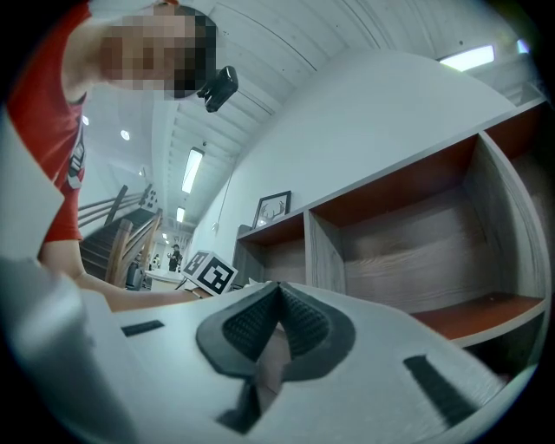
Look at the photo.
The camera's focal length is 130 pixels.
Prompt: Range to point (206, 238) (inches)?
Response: 67.3

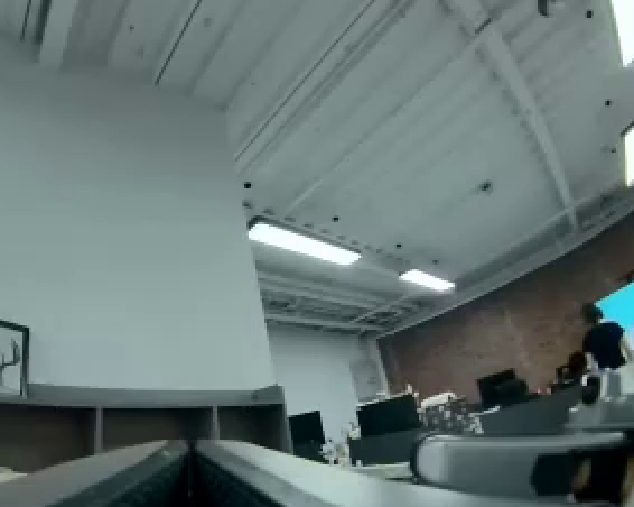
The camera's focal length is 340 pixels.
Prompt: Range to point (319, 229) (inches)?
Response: 130.7

